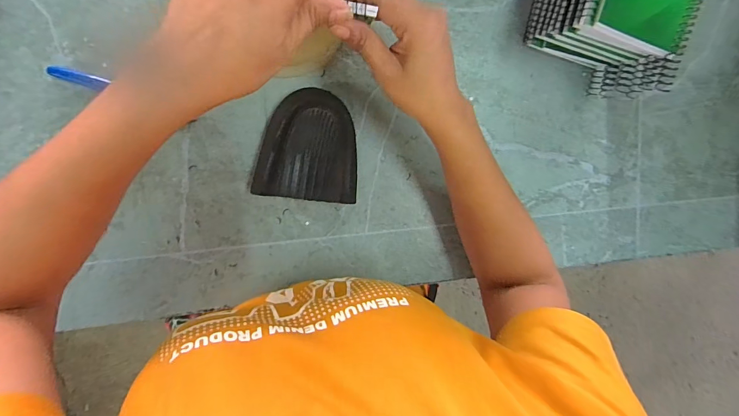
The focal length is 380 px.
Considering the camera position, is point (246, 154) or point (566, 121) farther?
point (566, 121)

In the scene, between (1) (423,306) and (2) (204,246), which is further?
(2) (204,246)

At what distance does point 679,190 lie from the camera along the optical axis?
455mm

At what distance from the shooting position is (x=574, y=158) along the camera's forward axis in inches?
16.76

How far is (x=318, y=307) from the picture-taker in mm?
286

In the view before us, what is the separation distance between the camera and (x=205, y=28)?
0.20 metres

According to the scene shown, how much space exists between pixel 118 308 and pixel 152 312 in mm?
32

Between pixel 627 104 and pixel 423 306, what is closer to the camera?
pixel 423 306

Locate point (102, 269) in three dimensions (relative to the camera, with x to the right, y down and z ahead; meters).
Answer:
(-0.266, 0.061, 0.376)

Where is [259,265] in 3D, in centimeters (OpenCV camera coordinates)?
(-11.7, 6.1, 39.9)

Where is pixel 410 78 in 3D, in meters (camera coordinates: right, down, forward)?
(0.030, -0.095, 0.276)

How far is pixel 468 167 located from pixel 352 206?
13.5 cm

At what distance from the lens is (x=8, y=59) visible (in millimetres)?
342

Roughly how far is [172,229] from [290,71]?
0.20m

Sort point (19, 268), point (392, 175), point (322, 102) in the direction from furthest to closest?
point (392, 175)
point (322, 102)
point (19, 268)

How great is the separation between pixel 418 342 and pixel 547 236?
26.2 centimetres

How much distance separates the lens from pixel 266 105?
376 mm

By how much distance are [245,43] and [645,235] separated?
482 millimetres

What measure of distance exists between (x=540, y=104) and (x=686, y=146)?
19.1cm

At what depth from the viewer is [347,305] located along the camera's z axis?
0.912 feet

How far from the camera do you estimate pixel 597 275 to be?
4.888 feet

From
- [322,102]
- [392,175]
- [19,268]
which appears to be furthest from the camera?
[392,175]

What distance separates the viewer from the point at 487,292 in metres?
0.39
